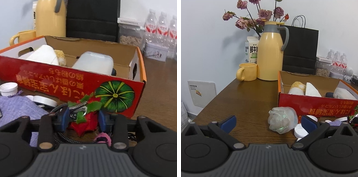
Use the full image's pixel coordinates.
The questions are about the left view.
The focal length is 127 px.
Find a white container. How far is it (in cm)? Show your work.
Pixel: (93, 62)
Opposite edges: (78, 59), (113, 66)
Span in the image = sqrt((113 - 78)^2 + (66 - 59)^2) = 36 px
Actual span ≈ 6.5 cm
Depth = focal length * actual span / span in the image = 127 * 6.5 / 36 = 22.9 cm
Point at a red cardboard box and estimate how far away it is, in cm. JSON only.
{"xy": [56, 80], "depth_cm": 20.3}
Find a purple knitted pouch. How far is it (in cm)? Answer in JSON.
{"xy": [15, 112], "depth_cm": 15.9}
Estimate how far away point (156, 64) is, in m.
0.428
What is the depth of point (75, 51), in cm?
41.8
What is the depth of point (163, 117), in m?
0.189
